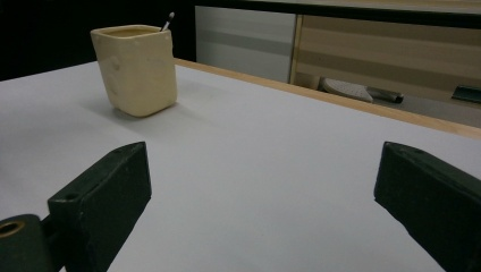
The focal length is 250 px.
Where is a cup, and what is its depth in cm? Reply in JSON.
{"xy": [133, 48], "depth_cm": 29.4}
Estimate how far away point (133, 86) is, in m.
0.317
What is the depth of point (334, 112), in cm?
37.3
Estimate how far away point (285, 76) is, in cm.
154.5
